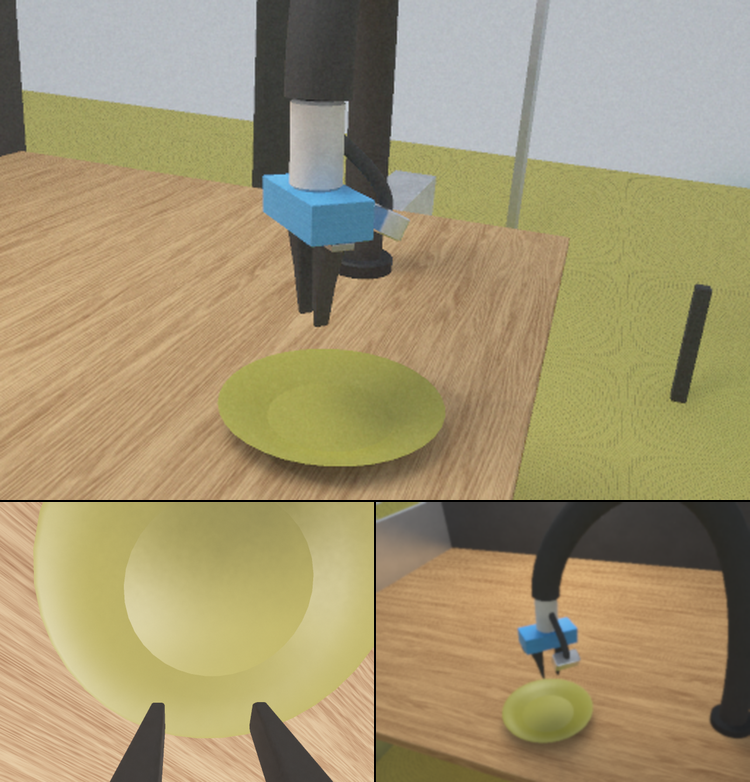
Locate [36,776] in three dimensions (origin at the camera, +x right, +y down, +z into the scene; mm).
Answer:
(-131, 117, 234)

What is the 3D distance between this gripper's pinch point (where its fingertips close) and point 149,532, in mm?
108

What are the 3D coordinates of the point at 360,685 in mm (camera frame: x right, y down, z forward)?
(138, 35, 214)

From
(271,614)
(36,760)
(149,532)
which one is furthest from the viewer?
(36,760)

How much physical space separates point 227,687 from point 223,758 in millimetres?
82

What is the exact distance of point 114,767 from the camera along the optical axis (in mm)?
236

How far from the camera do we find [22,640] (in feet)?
0.584

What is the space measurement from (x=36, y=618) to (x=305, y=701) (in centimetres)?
19.1

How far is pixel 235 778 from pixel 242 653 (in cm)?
13.6

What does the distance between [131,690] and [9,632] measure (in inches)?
3.45

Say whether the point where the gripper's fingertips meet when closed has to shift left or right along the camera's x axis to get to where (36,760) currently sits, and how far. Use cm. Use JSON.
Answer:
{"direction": "left", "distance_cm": 13.4}

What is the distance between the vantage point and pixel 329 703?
0.220 meters

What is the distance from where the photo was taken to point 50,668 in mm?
188

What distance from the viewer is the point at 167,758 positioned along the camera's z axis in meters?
0.235

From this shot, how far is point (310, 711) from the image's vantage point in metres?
0.222

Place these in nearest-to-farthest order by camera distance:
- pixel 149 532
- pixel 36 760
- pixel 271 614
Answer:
pixel 149 532 < pixel 271 614 < pixel 36 760

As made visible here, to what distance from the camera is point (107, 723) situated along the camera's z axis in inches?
8.39

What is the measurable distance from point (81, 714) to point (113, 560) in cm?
12.3

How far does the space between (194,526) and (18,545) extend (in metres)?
0.100

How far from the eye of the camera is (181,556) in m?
0.157

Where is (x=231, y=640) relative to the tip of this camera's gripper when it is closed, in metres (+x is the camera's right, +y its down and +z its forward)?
(0.023, -0.027, 0.091)

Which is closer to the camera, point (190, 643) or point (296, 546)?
point (296, 546)

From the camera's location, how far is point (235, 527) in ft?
0.500

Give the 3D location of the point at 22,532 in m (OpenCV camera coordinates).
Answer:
(-0.092, -0.061, 0.150)

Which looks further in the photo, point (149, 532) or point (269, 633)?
point (269, 633)
